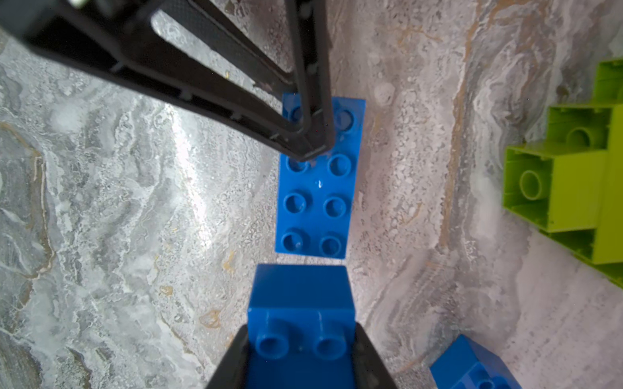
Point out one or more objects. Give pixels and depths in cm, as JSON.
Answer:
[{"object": "long blue lego brick", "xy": [314, 200], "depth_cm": 11.2}]

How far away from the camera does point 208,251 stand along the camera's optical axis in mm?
163

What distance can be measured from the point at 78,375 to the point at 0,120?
0.173 metres

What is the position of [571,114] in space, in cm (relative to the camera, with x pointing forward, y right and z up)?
(13.1, 12.1, 3.5)

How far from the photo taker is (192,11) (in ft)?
0.311

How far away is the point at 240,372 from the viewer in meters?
0.074

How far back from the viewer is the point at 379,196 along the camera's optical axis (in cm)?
15.2

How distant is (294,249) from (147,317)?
132 millimetres

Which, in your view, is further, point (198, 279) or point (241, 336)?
point (198, 279)

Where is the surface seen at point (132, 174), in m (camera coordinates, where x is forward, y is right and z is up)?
(0.151, -0.105, 0.011)

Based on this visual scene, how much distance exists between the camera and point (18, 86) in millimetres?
138

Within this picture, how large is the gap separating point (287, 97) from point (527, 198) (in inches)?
5.16

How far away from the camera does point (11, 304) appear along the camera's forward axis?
17.8cm

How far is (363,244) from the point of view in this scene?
16.0 cm

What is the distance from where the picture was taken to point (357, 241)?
16.0 centimetres

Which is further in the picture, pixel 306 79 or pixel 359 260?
pixel 359 260

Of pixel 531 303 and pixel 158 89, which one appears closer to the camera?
pixel 158 89

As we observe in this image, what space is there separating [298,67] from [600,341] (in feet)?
0.774
